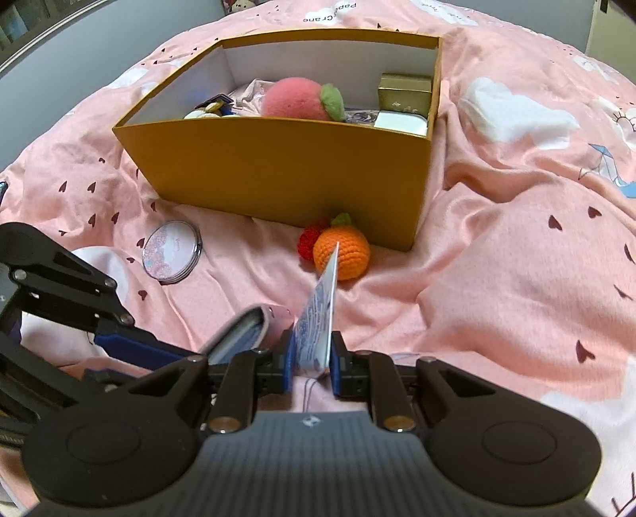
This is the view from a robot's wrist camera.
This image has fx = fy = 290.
Seen from the camera, the gold box at <404, 93> lies at a depth of 10.7 in.
Seen from the camera, the bedspread at <496, 259> lies at a depth of 5.8 in.
Seen from the camera, the spot at pixel <250, 171> lies at a depth of 8.8 in.
